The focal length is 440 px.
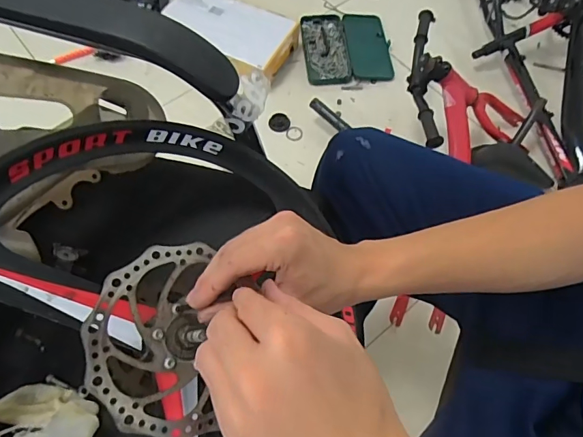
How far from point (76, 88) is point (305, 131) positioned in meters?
0.737

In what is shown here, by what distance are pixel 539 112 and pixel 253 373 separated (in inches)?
42.92

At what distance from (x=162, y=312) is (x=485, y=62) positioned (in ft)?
3.940

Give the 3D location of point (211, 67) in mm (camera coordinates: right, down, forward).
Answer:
(-73, -138, 403)

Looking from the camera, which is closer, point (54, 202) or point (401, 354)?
point (54, 202)

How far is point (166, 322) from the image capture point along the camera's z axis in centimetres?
35.9

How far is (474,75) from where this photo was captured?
4.044 feet

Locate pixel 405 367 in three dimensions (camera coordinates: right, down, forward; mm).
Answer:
(221, 288, 847)

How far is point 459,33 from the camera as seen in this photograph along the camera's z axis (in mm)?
1401

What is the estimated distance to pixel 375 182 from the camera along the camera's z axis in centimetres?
50.4

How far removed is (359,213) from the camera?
530 mm

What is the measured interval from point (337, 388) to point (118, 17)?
359mm

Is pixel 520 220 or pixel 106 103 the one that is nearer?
pixel 520 220

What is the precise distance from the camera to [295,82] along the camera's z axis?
1201 millimetres

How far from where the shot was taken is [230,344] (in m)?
0.222

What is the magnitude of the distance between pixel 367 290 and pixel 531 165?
0.875m

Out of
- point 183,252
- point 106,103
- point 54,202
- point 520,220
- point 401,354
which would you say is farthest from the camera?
point 401,354

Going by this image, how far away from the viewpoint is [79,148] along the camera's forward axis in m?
0.402

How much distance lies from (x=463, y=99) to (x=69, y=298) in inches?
34.66

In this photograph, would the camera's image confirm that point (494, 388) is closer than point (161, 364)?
No

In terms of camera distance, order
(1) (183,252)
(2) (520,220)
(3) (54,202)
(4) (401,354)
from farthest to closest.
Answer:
1. (4) (401,354)
2. (3) (54,202)
3. (1) (183,252)
4. (2) (520,220)

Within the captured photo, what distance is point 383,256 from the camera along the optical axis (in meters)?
0.340

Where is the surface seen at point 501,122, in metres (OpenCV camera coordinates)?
(0.536, -0.246, 1.104)
